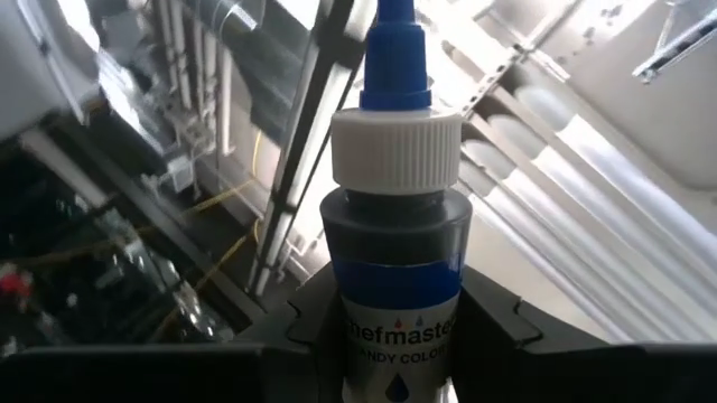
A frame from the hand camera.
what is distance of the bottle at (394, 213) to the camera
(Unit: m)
The depth is 0.073 m.
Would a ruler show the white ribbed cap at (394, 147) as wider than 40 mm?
no
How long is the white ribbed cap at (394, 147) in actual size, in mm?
It comes to about 26 mm.
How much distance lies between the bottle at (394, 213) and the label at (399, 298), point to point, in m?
Around 0.017 m, point to point.
